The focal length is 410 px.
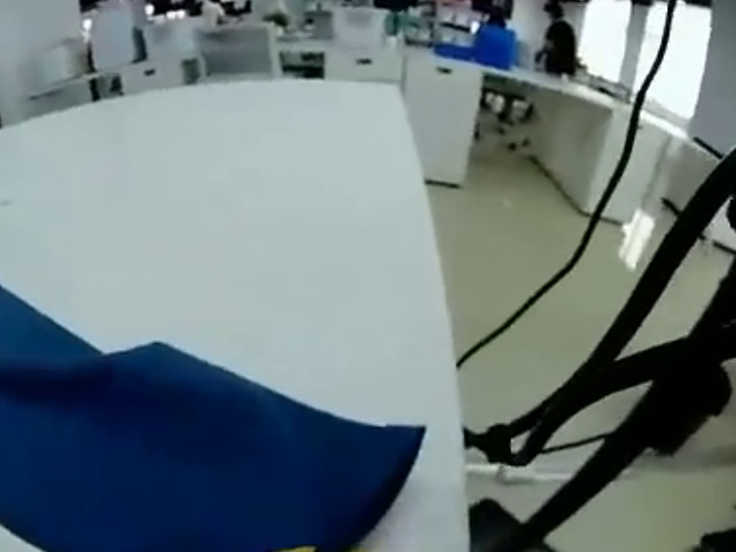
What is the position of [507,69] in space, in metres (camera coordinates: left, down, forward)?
(-0.788, -1.159, 2.008)

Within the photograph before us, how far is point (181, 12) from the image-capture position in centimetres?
389.7

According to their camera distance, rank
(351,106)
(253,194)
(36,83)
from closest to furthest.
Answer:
1. (253,194)
2. (351,106)
3. (36,83)

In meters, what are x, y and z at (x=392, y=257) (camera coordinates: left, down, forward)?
(-0.015, -0.011, 0.249)

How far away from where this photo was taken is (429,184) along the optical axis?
7.695 ft

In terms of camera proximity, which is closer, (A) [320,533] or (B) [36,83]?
(A) [320,533]

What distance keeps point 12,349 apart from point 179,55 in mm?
2271

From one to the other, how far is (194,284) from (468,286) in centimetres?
149.9

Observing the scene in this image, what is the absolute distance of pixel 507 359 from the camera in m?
1.333

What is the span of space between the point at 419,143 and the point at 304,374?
217.3 centimetres

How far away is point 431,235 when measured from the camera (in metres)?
0.274

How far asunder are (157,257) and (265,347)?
108mm

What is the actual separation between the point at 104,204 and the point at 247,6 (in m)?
5.781

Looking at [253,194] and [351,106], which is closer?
[253,194]

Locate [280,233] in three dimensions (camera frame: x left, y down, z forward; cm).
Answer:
(5.4, -2.7, 26.0)

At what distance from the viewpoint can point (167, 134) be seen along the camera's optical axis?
42.3cm

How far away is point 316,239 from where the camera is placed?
0.846 ft

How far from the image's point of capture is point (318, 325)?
0.198 meters

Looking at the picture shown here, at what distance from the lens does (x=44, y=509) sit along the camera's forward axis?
96mm

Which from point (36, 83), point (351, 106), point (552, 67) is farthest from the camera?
point (552, 67)

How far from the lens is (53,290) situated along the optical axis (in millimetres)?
206

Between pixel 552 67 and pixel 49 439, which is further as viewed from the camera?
pixel 552 67

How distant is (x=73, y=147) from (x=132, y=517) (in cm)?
50.6
